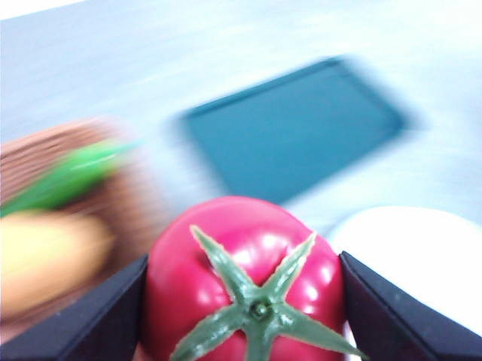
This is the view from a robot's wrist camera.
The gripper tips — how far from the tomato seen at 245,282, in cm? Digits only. 2.6
